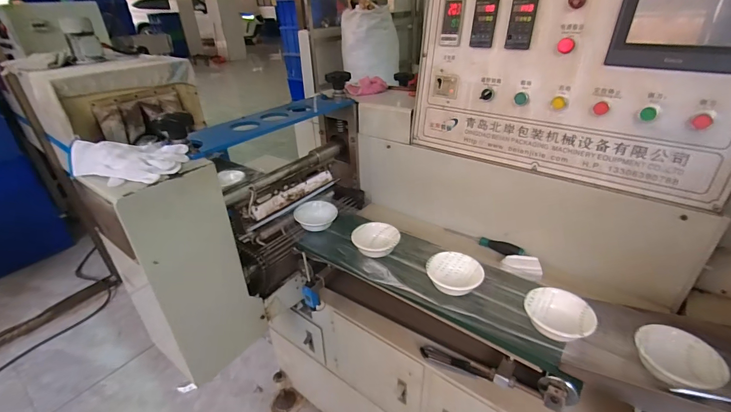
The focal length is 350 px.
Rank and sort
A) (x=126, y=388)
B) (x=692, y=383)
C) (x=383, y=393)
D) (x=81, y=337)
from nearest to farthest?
(x=692, y=383) < (x=383, y=393) < (x=126, y=388) < (x=81, y=337)

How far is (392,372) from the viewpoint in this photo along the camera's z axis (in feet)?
2.927

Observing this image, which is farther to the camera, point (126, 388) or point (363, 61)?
point (363, 61)

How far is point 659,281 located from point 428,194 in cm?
53.7

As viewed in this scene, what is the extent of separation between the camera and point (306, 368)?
1224 millimetres

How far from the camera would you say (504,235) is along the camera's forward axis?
884 mm

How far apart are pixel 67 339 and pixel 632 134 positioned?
2362mm

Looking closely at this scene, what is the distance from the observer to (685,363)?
0.539m

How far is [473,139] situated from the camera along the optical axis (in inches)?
33.81

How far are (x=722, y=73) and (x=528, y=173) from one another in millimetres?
345

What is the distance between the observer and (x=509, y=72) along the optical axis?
2.517 feet

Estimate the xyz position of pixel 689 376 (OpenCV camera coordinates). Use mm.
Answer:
(474, 250, 518)

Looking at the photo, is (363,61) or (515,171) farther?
(363,61)

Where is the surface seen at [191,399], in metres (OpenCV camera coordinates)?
(-0.707, 0.786, 1.437)

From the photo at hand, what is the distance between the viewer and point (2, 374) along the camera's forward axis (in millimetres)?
1555

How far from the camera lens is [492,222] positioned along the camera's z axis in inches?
35.21

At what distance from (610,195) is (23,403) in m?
2.197

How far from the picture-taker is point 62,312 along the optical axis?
190.6cm

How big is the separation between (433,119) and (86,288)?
7.371 ft

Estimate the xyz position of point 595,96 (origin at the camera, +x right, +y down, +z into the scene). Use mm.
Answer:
(446, -212, 686)

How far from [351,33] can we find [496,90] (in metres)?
2.032

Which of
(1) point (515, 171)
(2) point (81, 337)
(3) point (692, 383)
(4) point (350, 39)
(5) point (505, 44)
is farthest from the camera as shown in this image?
(4) point (350, 39)

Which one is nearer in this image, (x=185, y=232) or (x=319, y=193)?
(x=185, y=232)
